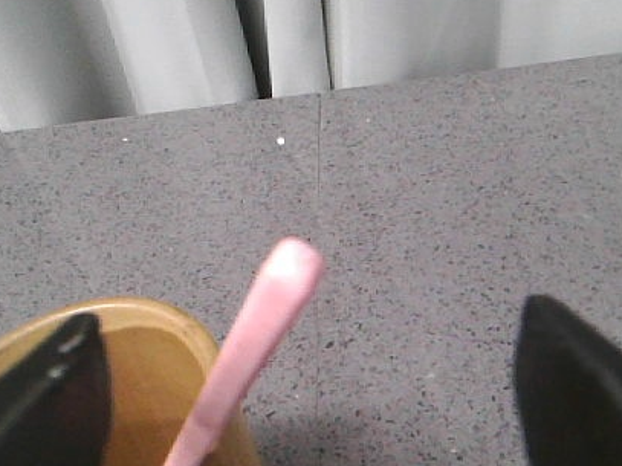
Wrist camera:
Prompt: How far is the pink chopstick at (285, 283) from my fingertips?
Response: roughly 2.1 cm

